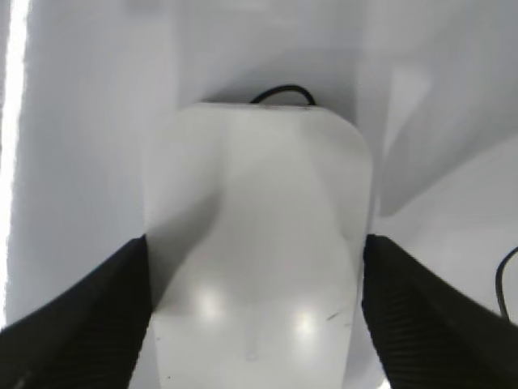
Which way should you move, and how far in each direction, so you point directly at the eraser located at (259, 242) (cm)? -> Shift 0.1 cm to the right and 1.2 cm up.
